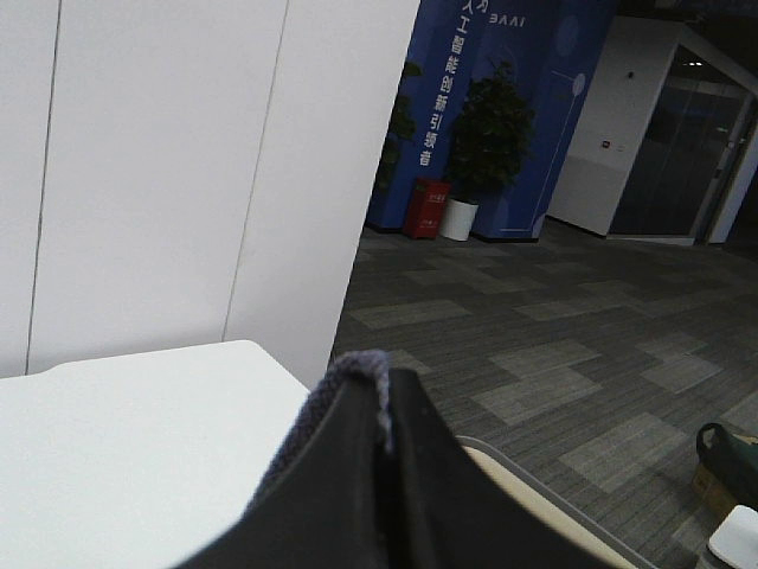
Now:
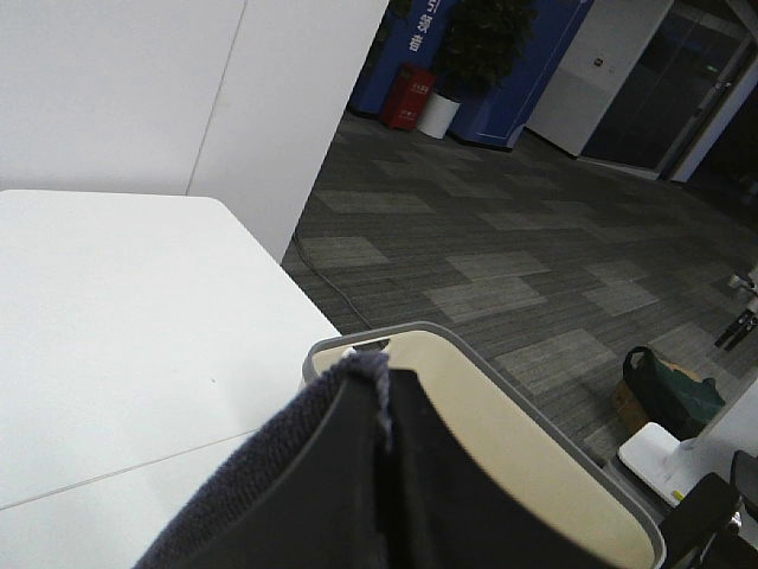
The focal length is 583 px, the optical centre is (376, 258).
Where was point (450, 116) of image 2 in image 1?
[471, 218]
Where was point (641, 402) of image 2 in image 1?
[725, 484]
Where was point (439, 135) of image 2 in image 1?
[464, 238]
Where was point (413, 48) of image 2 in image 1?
[424, 163]
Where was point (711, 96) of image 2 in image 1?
[726, 156]
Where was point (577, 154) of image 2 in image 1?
[605, 233]
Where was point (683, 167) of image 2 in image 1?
[718, 228]
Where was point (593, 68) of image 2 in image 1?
[602, 150]
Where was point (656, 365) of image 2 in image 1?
[731, 441]
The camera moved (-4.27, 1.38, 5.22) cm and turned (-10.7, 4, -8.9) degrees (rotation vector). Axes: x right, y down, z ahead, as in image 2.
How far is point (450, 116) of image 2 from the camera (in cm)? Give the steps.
Same point in image 1: (471, 218)
Lens distortion: small
With the camera's turn undone = (471, 218) rotated by (10.7, -4, 8.9) degrees = (445, 120)
Shift in x = 445 - 450 = -5 px, too small to triangulate
Depth ≈ 590.2 cm
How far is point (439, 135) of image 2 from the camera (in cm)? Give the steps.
Same point in image 1: (464, 238)
Lens distortion: small
With the camera's turn undone = (464, 238) rotated by (10.7, -4, 8.9) degrees = (435, 139)
Shift in x = 435 - 439 = -4 px, too small to triangulate
Depth ≈ 596.3 cm
